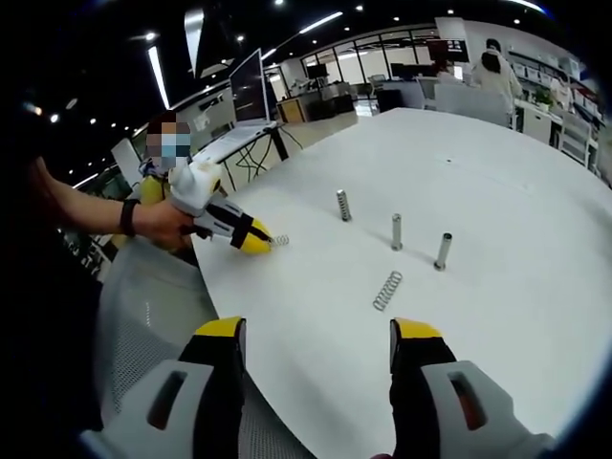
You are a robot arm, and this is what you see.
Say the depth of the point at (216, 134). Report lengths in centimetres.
476.2 centimetres
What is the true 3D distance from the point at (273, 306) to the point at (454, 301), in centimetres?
23.6 centimetres
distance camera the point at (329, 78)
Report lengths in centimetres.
449.4 centimetres
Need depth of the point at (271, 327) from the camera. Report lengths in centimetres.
24.0 centimetres
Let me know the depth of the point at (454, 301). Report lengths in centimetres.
19.1 centimetres
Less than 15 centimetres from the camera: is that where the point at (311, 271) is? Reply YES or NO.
NO
